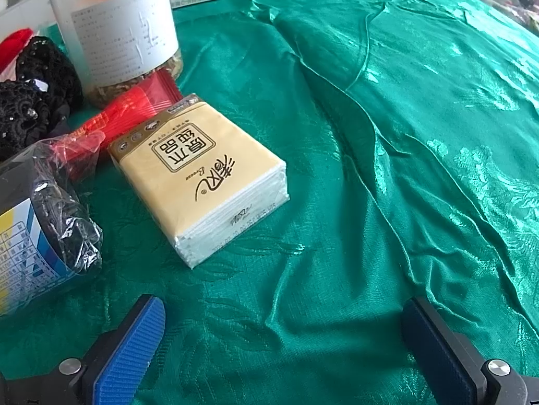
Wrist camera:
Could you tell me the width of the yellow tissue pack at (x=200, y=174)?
Best guess: 5.1 cm.

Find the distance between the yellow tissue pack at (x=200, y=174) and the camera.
Roughly 12.2 cm from the viewpoint.

